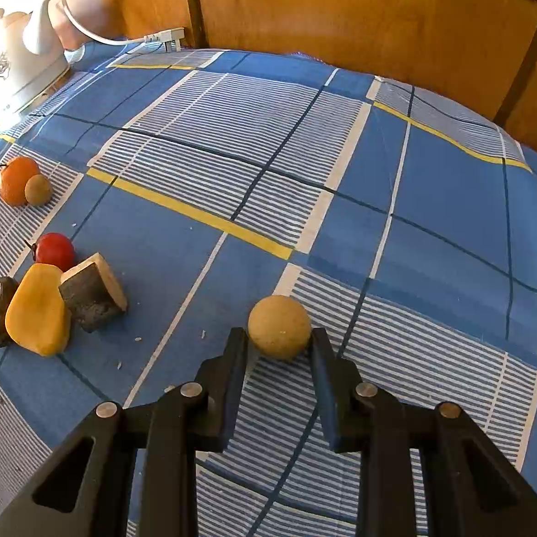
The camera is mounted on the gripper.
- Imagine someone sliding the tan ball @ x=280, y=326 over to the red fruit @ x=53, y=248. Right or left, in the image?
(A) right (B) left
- (B)
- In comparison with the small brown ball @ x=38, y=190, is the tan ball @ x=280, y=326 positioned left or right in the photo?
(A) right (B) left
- (A)
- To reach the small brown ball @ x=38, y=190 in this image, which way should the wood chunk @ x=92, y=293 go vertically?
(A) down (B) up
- (B)
